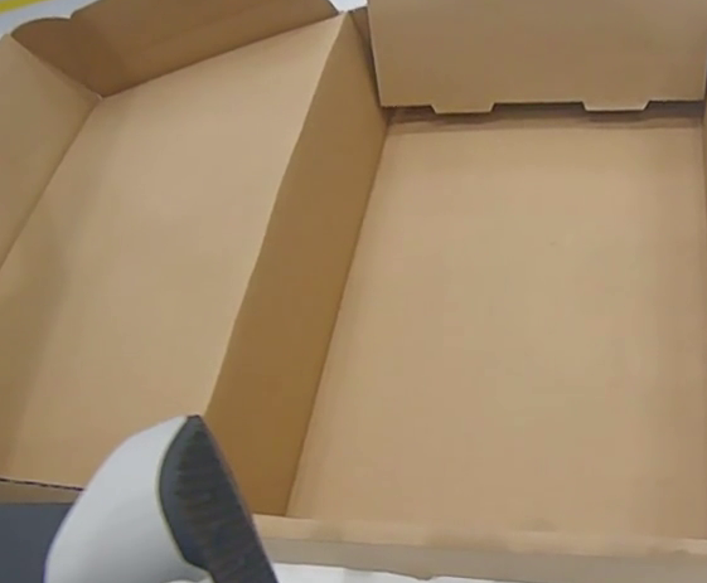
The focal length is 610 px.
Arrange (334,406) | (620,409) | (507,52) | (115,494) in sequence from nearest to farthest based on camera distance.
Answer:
(115,494) → (620,409) → (334,406) → (507,52)

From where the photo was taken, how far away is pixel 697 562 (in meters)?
0.164

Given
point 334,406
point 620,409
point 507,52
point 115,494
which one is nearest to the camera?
point 115,494

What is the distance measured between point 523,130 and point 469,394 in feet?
0.628

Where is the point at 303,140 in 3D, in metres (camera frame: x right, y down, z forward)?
(-0.024, -0.076, 0.348)

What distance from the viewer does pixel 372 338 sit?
34.2 cm

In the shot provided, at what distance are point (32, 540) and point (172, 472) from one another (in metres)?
0.279

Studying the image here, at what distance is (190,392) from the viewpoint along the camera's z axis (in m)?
0.272

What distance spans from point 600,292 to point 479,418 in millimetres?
97

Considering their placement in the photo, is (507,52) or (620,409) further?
(507,52)

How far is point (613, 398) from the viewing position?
277 mm

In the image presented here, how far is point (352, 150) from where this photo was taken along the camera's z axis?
15.58 inches

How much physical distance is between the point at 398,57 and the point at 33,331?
0.860 ft

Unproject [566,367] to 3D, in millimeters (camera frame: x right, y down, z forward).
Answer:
(107, 36, 296)

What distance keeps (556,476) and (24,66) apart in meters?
0.427

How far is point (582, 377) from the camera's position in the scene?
0.289 metres

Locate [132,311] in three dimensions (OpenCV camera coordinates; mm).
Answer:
(-107, 11, 324)

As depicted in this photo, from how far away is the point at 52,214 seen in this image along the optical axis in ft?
1.380

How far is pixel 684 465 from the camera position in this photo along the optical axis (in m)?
0.246

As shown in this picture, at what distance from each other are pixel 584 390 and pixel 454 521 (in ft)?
0.301

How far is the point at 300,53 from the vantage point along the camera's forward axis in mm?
396

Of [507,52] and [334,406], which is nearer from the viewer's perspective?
[334,406]

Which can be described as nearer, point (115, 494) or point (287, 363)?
point (115, 494)
